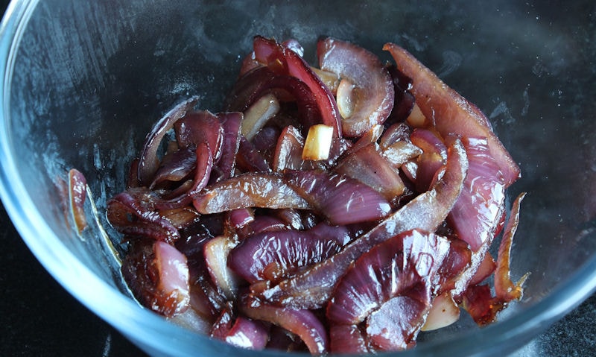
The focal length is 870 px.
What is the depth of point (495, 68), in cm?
27.7
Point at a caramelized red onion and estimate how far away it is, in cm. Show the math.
Location: (451, 110)
Opposite edges: (384, 46), (518, 176)
Apparent span = sqrt((518 - 384)^2 + (176 - 46)^2) = 187 px
Actual span ≈ 5.5 cm
Depth = focal length * actual span / apparent span = 870 * 5.5 / 187 = 25.6 cm
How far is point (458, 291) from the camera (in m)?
0.232
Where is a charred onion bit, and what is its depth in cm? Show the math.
Location: (392, 226)
Opposite edges: (280, 305), (466, 171)
Apparent span = sqrt((466 - 280)^2 + (305 - 171)^2) = 229 px
Actual span ≈ 5.9 cm
Depth = focal length * actual span / apparent span = 870 * 5.9 / 229 = 22.4 cm
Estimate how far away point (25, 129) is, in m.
0.226
